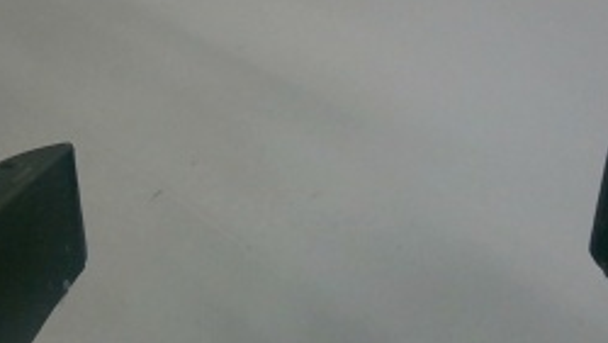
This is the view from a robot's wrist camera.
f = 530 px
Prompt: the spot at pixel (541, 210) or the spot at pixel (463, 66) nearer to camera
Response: The spot at pixel (541, 210).

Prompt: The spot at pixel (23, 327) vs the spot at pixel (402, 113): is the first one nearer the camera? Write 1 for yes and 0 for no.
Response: 1

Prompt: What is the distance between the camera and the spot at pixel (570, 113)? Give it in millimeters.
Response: About 223 millimeters.

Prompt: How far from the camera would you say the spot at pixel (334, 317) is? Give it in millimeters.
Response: About 178 millimeters.

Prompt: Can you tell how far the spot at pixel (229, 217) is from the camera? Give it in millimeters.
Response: About 196 millimeters.

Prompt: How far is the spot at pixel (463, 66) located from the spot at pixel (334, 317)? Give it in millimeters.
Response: About 127 millimeters.

